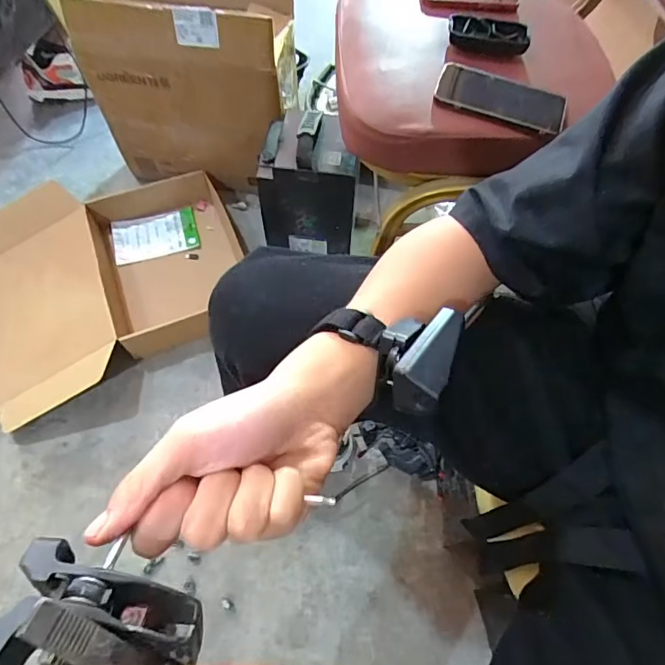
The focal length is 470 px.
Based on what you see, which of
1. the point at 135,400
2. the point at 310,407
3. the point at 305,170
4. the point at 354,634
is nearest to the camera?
the point at 310,407

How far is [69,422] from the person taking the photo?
2.915ft

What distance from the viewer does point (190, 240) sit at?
109.0 centimetres

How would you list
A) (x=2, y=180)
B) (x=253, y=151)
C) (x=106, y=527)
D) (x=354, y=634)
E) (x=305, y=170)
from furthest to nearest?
(x=2, y=180) → (x=253, y=151) → (x=305, y=170) → (x=354, y=634) → (x=106, y=527)

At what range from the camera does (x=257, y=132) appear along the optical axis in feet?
3.287

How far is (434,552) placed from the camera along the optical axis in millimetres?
772

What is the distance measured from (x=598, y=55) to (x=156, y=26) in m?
0.706

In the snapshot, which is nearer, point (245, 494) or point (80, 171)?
point (245, 494)

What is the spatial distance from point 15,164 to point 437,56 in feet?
3.600

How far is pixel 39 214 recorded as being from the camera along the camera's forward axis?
1.030 metres

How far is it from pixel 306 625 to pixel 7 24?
1.341m

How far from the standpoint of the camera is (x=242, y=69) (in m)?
0.841

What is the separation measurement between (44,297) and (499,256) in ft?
3.125

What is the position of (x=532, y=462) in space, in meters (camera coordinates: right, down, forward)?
(0.185, 0.119, 0.426)

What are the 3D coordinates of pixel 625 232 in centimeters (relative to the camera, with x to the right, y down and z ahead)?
(19.6, -6.7, 30.3)

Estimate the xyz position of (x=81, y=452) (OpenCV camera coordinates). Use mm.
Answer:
(-441, 210, 846)

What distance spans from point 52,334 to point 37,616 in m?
0.901

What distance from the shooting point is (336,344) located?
288 mm

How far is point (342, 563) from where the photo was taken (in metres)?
0.770

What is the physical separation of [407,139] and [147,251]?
0.718 m

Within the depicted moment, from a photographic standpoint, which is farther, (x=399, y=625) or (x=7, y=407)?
(x=7, y=407)

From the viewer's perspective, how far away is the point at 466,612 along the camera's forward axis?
0.728 m

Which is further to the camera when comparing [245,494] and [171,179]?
[171,179]
